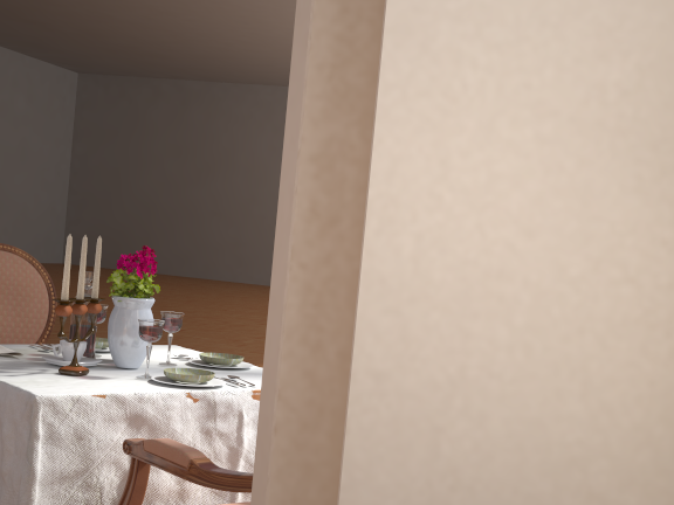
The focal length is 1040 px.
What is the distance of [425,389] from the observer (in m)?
0.76

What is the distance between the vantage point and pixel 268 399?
1007mm

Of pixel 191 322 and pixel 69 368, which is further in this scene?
pixel 191 322

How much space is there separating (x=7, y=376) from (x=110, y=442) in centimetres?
29

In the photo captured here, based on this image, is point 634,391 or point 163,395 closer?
point 634,391

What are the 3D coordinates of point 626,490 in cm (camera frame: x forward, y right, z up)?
(72, 20, -17)

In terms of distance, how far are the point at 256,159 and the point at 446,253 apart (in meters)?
20.5

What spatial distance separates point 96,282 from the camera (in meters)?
2.47

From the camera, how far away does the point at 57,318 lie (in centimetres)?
1054

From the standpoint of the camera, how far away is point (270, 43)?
16462mm

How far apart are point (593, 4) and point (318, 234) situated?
0.35 metres

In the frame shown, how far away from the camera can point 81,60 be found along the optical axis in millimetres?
20391

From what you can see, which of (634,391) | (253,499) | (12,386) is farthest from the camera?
(12,386)

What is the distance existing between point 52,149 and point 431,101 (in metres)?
21.8

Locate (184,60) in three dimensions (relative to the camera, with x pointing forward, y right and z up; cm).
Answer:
(1903, -272, 345)

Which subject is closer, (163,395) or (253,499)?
(253,499)

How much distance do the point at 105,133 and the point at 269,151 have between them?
363 cm

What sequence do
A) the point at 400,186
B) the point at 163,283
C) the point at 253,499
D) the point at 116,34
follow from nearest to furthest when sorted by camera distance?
the point at 400,186, the point at 253,499, the point at 116,34, the point at 163,283

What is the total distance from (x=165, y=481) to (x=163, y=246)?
19.7 m

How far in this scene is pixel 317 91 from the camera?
98 centimetres

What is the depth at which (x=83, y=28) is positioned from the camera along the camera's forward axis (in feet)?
55.6

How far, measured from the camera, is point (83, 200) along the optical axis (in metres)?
22.2

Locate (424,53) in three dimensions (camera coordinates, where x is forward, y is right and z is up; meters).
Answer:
(0.77, 0.06, 0.15)
